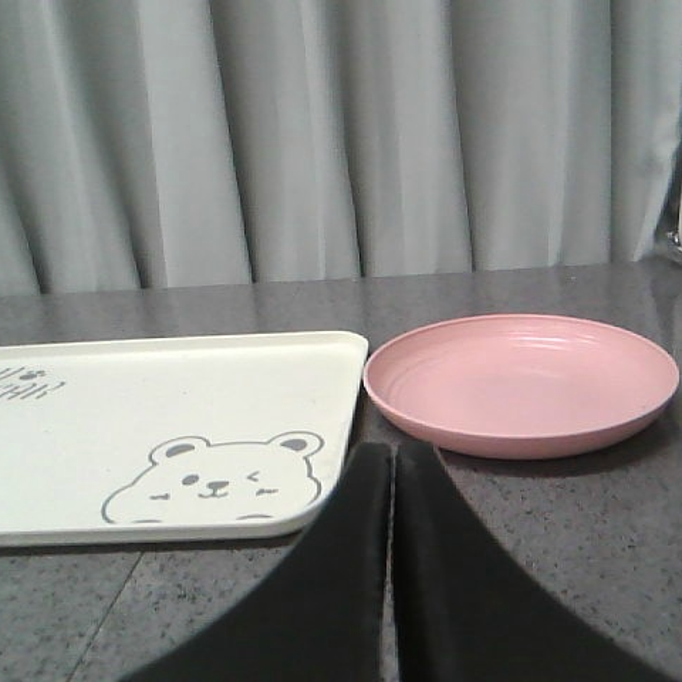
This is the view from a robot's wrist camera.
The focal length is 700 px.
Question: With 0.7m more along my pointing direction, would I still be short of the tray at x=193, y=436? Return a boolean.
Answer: false

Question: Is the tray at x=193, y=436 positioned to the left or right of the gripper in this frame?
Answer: left

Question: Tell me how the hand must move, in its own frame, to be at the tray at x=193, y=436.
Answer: left by 0.123m, down by 0.159m and forward by 0.289m

